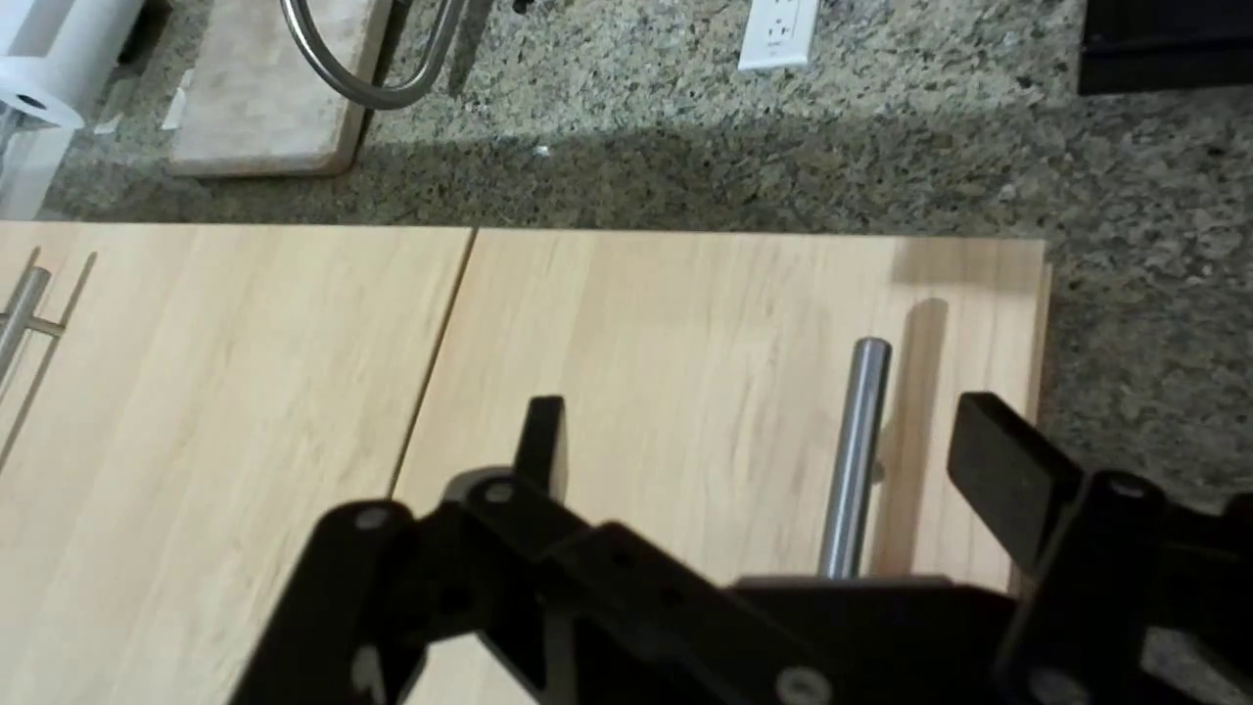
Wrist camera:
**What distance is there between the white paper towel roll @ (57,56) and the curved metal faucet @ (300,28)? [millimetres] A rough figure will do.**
807 millimeters

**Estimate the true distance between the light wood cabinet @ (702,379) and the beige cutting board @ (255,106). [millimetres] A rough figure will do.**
1003 millimeters

